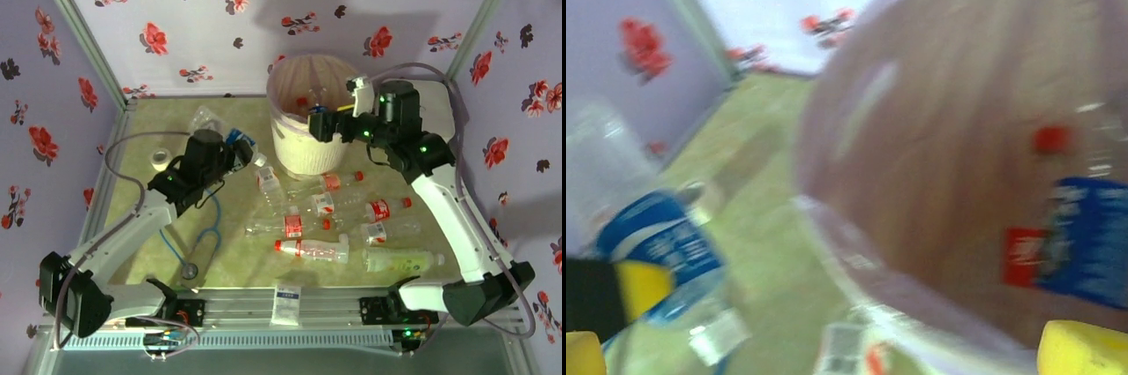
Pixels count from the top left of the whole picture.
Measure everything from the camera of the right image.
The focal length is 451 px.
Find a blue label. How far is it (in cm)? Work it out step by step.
Location: (1091, 242)
Edge pixels: (1081, 298), (1109, 180)
Span in pixels = sqrt((1109 - 1081)^2 + (298 - 180)^2) = 121 px
Physical span: about 7.7 cm
Distance = focal length * physical span / span in pixels = 451 * 7.7 / 121 = 28.7 cm
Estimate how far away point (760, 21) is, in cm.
77.8
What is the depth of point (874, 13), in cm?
29.3
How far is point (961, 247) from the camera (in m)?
0.454
